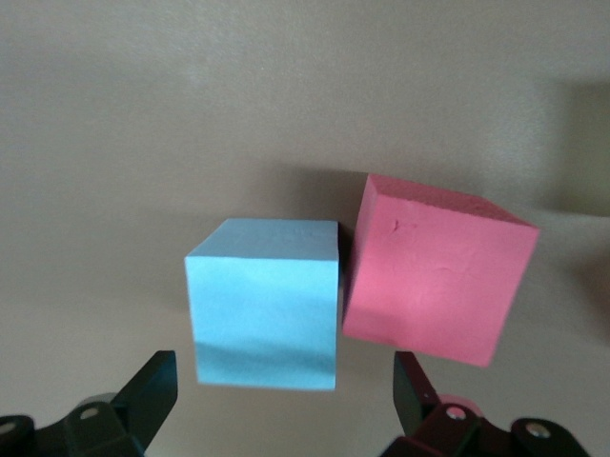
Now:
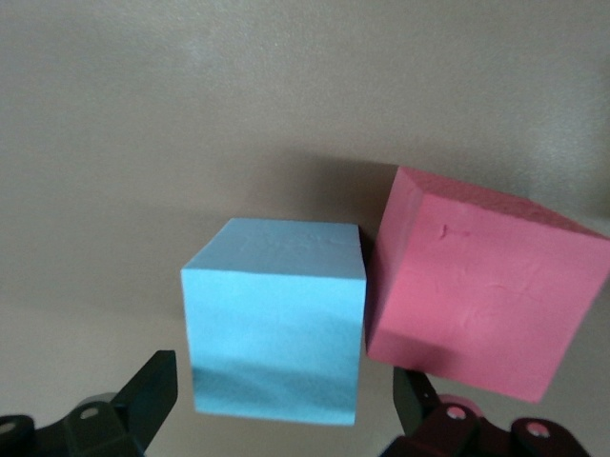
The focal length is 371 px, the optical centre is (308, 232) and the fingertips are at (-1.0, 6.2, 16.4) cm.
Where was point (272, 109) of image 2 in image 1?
[260, 124]
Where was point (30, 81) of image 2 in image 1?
[51, 104]
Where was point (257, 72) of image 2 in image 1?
[247, 92]
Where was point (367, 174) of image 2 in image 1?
[344, 178]
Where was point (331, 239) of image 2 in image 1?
[313, 233]
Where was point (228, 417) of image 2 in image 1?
[227, 387]
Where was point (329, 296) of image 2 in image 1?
[308, 278]
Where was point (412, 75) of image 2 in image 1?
[378, 92]
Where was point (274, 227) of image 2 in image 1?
[265, 224]
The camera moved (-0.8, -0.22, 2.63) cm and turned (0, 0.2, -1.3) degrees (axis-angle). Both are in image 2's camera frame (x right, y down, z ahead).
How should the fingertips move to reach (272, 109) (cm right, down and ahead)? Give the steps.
Match in image 1: (260, 124)
Lens distortion: small, but there's too little parallax to triangulate reliably
Depth by eye ≈ 15.9 cm
Right of the camera = (x − centre x) × depth ÷ focal length = (272 − 308) × 15.9 ÷ 371 = -1.5 cm
Down from the camera = (y − centre y) × depth ÷ focal length = (109 − 232) × 15.9 ÷ 371 = -5.3 cm
Offset = (right, down, depth) − fingertips = (-1.5, -5.3, 15.9) − (-1.0, 6.2, 16.4) = (-0.5, -11.5, -0.5) cm
Between the fingers? no
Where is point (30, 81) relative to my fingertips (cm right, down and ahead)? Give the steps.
Match in image 1: (51, 104)
Lens distortion: small
Without the rotation = (51, 104) rotated by (0, -0.2, 1.3) degrees = (52, 98)
Shift in x = 52 − 30 = 22 px
Pixels from centre = 52 − 308 = -256 px
Depth = (focal length × move right − pixels from centre × move ahead) ÷ shift = (371 × (-0.8) − (-256) × 2.63) ÷ 22 = (-296.8 − (-673.28)) ÷ 22 = 376.48 ÷ 22 = 17.1 cm
Right of the camera ≈ -13.0 cm
Down from the camera ≈ -7.1 cm
Offset = (right, down, depth) − fingertips = (-13.0, -7.1, 17.1) − (-1.0, 6.2, 16.4) = (-12.0, -13.3, 0.7) cm
Between the fingers? no
